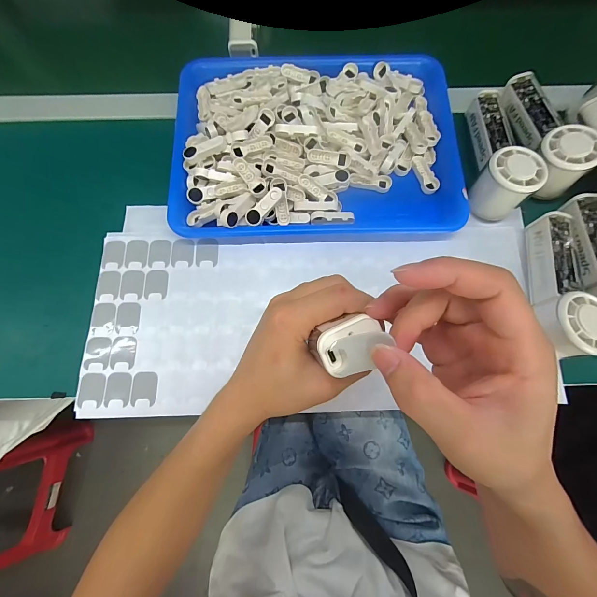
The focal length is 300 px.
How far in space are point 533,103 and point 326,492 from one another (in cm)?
55.4

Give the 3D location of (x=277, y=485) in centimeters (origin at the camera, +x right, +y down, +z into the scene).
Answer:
(-2.8, 25.4, 41.0)

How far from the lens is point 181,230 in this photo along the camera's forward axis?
0.339 meters

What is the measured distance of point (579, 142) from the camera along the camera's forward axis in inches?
12.35

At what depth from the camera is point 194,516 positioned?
9.66 inches

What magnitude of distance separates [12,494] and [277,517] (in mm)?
1141

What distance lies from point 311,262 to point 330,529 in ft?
1.050

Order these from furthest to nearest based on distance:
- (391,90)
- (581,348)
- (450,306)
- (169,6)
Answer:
(169,6)
(391,90)
(581,348)
(450,306)

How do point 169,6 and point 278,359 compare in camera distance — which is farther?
point 169,6

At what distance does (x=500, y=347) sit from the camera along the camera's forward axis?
138 mm

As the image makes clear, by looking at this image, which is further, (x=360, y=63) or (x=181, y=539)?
(x=360, y=63)

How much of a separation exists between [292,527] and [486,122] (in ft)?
1.743

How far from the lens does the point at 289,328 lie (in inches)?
7.41

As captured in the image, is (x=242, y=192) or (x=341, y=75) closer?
(x=242, y=192)

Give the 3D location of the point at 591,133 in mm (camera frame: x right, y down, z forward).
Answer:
(304, -171, 314)

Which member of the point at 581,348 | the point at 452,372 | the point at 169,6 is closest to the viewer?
the point at 452,372

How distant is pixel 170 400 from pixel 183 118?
33.0 cm

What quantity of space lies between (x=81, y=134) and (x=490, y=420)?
615 millimetres

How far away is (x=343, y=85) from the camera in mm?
374

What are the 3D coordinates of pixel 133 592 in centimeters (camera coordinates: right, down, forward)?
(-12.4, 22.1, 22.8)

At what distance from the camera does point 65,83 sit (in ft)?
2.924

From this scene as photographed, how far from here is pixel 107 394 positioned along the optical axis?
0.307 meters

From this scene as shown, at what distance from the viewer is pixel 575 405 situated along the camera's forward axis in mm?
535
